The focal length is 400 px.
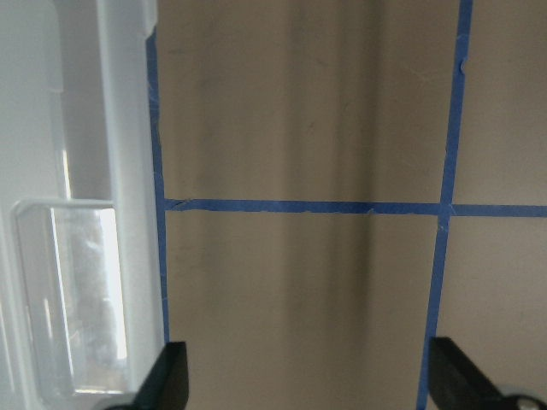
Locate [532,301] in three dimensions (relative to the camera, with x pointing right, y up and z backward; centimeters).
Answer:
(22.7, -8.5, -34.9)

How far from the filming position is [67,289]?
13.54 inches

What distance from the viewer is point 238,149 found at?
12.60 inches

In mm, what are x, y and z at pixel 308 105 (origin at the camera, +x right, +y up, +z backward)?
(26, 78, -313)

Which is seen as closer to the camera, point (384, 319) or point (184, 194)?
point (184, 194)

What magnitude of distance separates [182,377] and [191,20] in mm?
258

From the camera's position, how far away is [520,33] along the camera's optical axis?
301 millimetres

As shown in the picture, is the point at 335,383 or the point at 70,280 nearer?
the point at 70,280

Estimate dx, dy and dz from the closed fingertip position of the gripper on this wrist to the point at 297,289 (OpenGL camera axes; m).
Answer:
(0.007, -0.016, -0.186)

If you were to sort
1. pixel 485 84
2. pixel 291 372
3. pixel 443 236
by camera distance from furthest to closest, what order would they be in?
pixel 291 372 → pixel 443 236 → pixel 485 84

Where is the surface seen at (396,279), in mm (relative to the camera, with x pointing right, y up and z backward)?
(105, -65, -345)

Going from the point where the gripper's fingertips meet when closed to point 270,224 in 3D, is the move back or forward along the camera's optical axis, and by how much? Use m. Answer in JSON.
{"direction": "forward", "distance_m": 0.174}

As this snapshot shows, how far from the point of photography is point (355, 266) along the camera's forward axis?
13.47 inches

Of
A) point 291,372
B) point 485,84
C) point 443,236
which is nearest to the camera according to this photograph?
point 485,84

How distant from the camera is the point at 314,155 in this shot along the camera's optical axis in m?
0.321

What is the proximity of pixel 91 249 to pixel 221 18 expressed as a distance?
0.708ft

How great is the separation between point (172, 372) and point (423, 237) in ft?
0.869

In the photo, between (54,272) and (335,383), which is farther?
(335,383)

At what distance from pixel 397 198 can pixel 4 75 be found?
0.325 m

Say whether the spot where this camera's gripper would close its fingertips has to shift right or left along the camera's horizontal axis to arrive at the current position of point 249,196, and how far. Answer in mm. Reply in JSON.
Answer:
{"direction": "left", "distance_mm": 33}

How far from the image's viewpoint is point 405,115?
1.032 feet

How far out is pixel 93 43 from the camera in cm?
30.2

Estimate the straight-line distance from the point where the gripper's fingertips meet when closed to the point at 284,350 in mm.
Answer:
213

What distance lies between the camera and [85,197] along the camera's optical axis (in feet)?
1.074

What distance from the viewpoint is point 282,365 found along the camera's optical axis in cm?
36.3

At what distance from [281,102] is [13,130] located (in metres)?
0.213

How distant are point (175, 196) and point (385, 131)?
0.585ft
